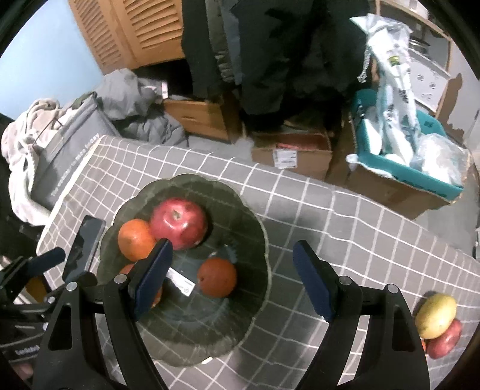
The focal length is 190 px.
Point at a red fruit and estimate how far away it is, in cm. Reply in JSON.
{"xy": [217, 274], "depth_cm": 18.0}
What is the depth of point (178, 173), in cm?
29.9
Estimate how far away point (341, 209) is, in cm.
20.7
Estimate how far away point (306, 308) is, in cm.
15.9
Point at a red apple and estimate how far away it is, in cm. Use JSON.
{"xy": [177, 220], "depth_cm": 20.5}
